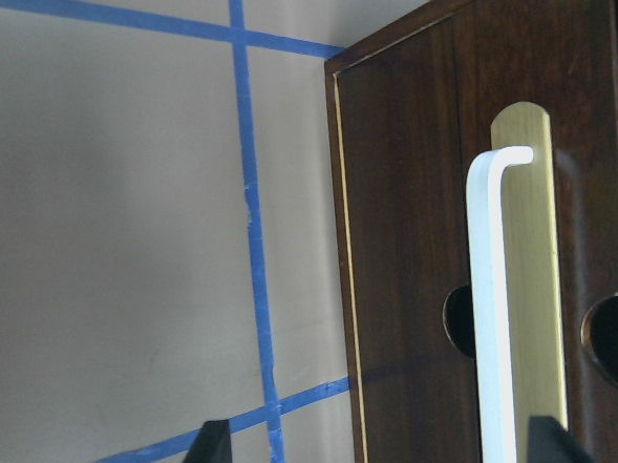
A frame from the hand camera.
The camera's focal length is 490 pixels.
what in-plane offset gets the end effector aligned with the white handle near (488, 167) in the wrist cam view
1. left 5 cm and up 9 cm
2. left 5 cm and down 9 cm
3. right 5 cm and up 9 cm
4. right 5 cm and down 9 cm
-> 3
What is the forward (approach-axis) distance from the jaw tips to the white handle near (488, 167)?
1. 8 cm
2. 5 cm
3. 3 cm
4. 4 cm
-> 2
